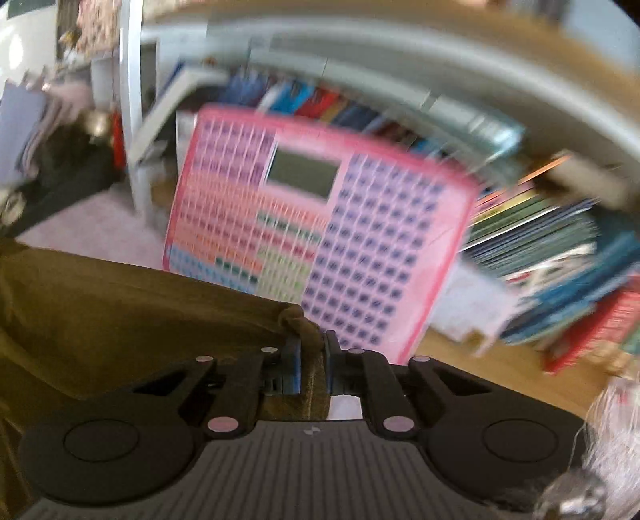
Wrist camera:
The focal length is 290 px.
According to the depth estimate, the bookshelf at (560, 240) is 0.176m from the camera.
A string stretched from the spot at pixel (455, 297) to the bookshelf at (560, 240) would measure 0.105m.
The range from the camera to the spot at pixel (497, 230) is 0.208m.
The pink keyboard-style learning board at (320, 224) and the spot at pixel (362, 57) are 0.170m apart.
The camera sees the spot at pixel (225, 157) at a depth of 0.265m.
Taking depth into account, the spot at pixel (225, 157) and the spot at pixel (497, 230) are 0.252m apart.
